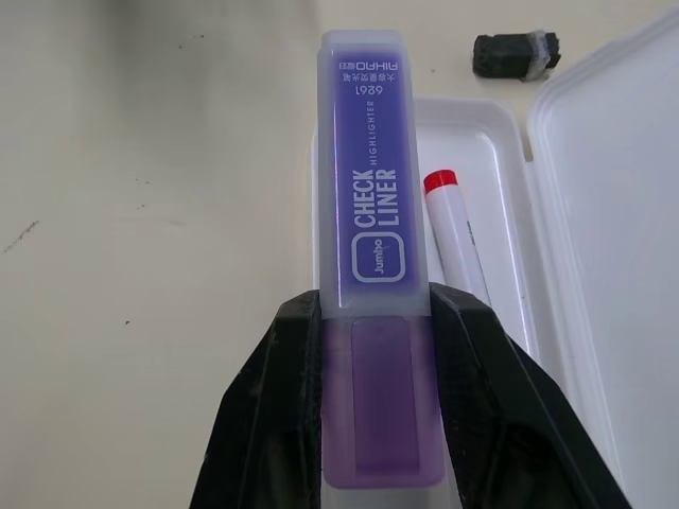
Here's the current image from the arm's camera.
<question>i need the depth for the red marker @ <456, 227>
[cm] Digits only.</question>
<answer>16.9</answer>
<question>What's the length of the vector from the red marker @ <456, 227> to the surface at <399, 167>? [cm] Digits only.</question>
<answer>8.0</answer>
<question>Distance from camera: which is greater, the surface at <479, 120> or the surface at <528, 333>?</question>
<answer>surface at <479, 120></answer>
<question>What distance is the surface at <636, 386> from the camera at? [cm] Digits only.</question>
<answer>13.6</answer>
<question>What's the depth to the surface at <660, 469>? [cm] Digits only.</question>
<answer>12.8</answer>
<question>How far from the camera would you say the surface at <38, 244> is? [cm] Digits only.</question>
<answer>15.5</answer>
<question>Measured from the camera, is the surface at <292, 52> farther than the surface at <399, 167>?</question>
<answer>Yes</answer>
